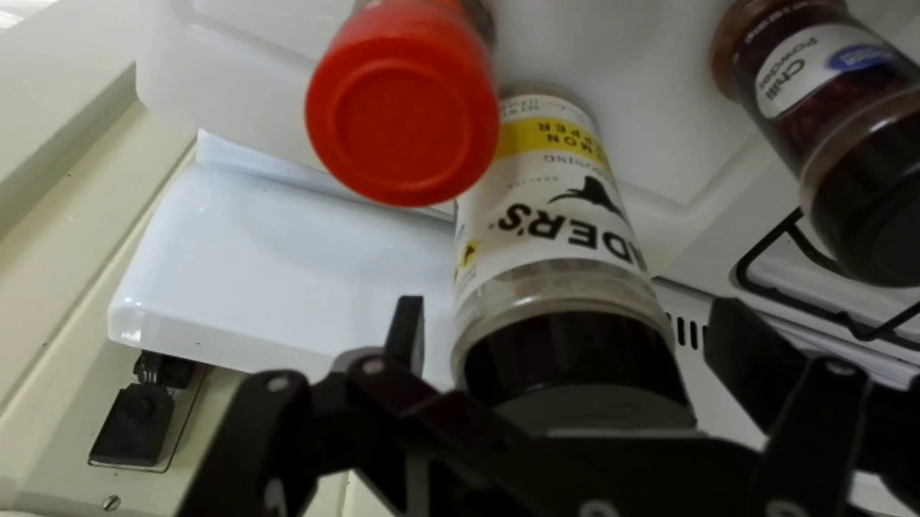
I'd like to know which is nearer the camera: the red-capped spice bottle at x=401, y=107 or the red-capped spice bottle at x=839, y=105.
red-capped spice bottle at x=401, y=107
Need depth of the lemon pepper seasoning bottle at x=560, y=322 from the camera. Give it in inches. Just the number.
5.3
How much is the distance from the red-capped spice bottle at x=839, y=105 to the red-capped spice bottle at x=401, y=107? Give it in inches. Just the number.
5.0
